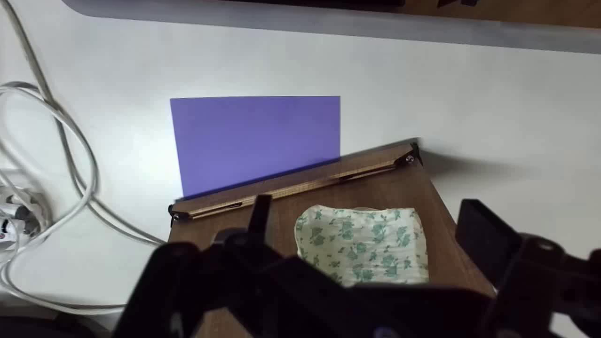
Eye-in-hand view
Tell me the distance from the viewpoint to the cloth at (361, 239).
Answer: Its depth is about 423 mm.
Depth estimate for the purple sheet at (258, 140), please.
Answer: It's roughly 540 mm from the lens.
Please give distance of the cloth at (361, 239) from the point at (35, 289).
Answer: approx 618 mm
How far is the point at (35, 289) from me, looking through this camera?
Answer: 638 mm.
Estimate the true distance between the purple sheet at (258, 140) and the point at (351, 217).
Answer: I get 195 mm.
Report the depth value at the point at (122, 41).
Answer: Approximately 496 mm.
